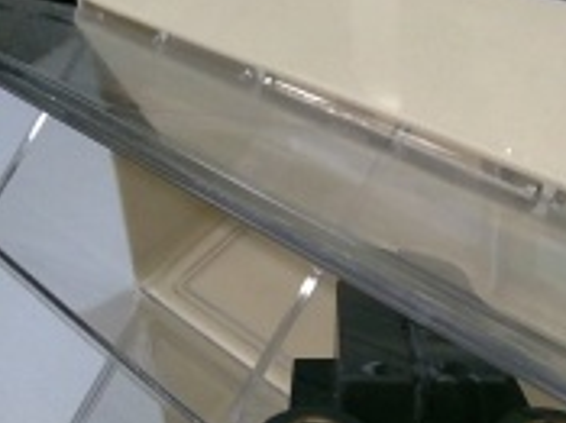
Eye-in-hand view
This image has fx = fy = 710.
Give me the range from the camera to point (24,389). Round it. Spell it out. forty-six centimetres
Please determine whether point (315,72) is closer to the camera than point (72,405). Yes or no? yes
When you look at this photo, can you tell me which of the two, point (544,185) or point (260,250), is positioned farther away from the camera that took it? point (260,250)
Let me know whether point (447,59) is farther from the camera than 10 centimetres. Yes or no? yes
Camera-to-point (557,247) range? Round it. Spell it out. thirteen centimetres
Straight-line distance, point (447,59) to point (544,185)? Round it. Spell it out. five centimetres
